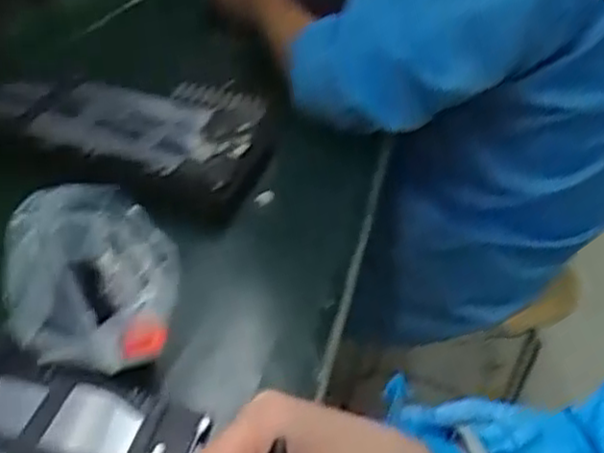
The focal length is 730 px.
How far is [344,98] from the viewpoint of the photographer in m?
0.706

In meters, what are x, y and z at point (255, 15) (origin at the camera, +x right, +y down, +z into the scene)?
(-0.058, -0.264, 0.913)

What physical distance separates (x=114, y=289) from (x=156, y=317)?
0.121ft

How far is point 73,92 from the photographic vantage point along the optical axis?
65.5cm

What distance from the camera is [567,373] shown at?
6.812 feet

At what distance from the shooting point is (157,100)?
70.0 cm

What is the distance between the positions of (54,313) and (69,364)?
3.0 cm

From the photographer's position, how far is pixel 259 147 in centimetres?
65.2

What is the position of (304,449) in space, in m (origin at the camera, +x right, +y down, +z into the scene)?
(0.001, 0.080, 0.263)

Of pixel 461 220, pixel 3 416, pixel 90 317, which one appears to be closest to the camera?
pixel 3 416

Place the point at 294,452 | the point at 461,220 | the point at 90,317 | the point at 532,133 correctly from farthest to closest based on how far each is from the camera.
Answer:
the point at 461,220 → the point at 532,133 → the point at 90,317 → the point at 294,452

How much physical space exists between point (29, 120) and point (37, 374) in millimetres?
300

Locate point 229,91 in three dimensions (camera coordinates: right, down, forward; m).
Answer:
(-0.080, -0.148, 0.798)

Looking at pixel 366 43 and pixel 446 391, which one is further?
pixel 446 391

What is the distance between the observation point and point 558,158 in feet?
2.725

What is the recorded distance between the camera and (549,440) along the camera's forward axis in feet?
1.115

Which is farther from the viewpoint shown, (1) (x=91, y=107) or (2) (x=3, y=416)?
(1) (x=91, y=107)

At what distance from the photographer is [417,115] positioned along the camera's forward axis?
0.727 metres

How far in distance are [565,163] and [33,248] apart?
24.32 inches

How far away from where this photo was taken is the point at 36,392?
36.9cm

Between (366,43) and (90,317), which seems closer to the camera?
(90,317)

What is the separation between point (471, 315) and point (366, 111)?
0.396 meters

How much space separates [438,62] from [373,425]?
47.6 cm
